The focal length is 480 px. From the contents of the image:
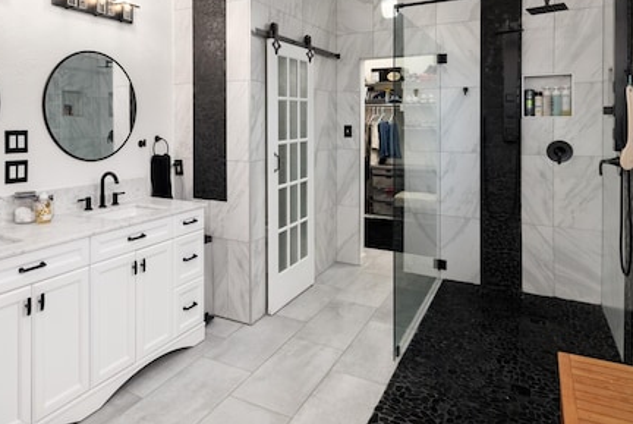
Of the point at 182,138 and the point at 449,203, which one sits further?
the point at 449,203

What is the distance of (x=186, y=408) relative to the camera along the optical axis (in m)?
2.54

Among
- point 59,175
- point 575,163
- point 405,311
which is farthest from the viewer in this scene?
point 575,163

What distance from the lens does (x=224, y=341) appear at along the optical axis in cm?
335

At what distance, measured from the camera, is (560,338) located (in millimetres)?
3607

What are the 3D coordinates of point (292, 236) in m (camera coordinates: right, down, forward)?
(-0.22, 0.21, 4.21)

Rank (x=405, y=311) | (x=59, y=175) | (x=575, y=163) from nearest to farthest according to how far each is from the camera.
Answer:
(x=59, y=175) < (x=405, y=311) < (x=575, y=163)

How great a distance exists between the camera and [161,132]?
3580 mm

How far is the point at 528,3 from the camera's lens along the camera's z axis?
4.20 metres

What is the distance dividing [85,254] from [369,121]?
5.28 metres

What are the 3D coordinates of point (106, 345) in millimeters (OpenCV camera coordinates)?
(-1103, 697, 2482)

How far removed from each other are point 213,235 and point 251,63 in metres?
1.32

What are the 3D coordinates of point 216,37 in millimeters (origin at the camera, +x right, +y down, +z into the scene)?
(-743, -1289, 3434)

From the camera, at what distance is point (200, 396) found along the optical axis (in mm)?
2654

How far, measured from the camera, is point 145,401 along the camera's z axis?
2.58m

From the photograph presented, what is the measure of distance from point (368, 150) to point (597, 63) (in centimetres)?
338

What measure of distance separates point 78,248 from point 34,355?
51cm

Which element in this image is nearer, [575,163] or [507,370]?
[507,370]

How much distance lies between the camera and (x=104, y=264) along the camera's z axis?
8.01 ft

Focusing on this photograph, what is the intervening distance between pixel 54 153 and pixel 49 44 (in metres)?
0.64

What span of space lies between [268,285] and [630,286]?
2297mm

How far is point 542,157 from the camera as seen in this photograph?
14.1 ft

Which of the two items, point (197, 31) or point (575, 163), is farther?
point (575, 163)
